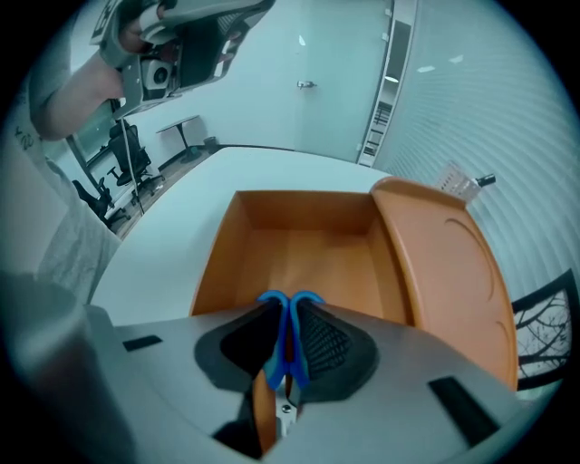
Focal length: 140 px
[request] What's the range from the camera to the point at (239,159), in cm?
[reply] Around 34.1cm
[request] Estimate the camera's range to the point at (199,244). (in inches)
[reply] Around 6.9in
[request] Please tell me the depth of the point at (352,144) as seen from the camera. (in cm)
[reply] Around 164.8cm
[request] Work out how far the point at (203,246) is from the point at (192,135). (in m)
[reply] Around 3.057m
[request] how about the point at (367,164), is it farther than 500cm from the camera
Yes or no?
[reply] No
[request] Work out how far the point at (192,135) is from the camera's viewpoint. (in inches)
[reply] Around 75.1in
